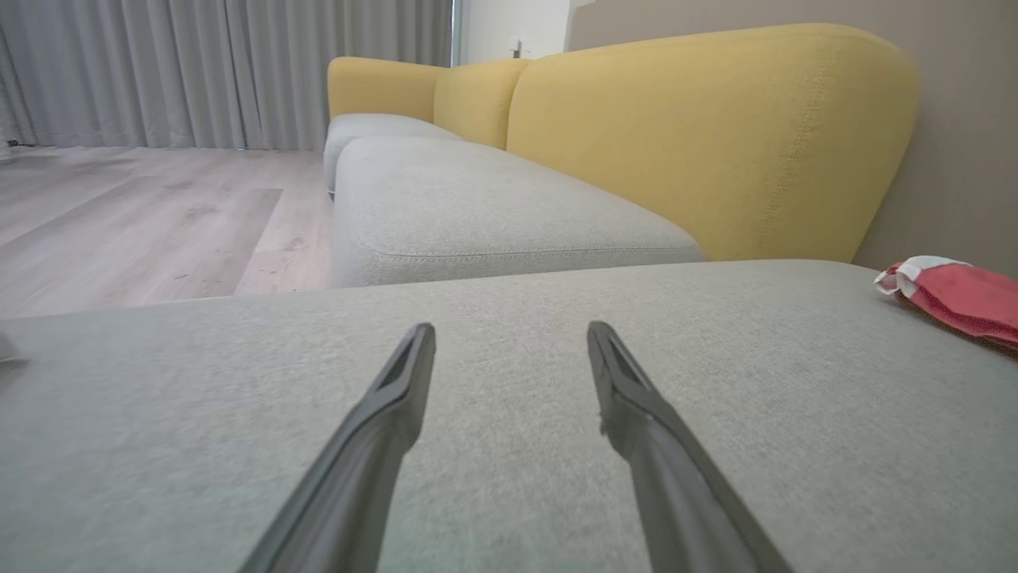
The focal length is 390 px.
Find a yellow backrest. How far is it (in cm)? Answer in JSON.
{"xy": [740, 128], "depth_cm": 61.4}
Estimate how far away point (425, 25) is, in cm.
294.5
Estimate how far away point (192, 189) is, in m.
1.749
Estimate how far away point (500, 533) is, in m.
0.113
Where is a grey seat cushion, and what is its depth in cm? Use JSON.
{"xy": [454, 212], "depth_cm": 52.6}
